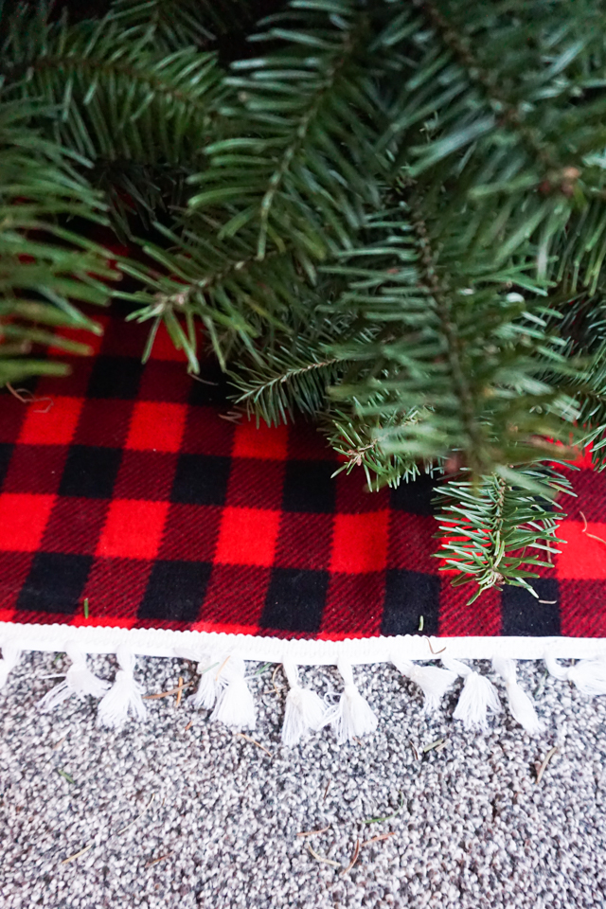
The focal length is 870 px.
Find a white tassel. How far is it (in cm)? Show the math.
Position in the image: (300, 709)
Edges: (294, 663), (298, 742)
Size in the image = √((298 - 294)² + (742 - 663)²) = 79 px
Actual size ≈ 3.6 cm
Distance = focal length · actual size / size in the image = 870 · 3.6 / 79 = 39.6 cm
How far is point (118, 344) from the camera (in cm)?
48.5
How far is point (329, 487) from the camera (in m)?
0.448
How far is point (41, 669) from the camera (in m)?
0.408
